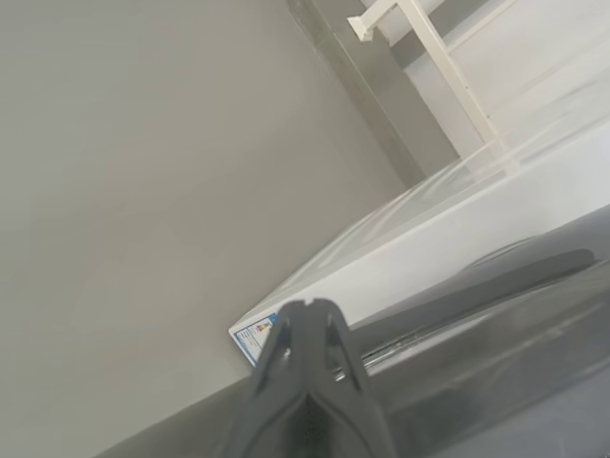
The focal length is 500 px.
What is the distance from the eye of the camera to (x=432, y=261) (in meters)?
0.515

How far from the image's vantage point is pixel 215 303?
826 mm

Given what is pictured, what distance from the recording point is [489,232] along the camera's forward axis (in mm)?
475

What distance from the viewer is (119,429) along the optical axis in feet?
2.147
